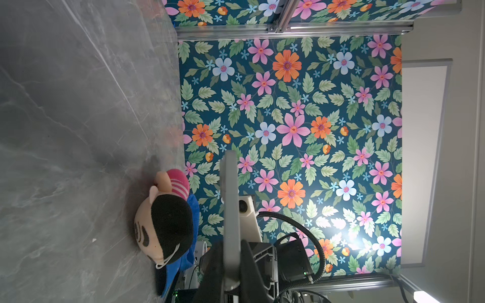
(1) What is the length of the plush doll at its widest or tallest, whichever is longer, in inches? Round it.
Solution: 6 inches.
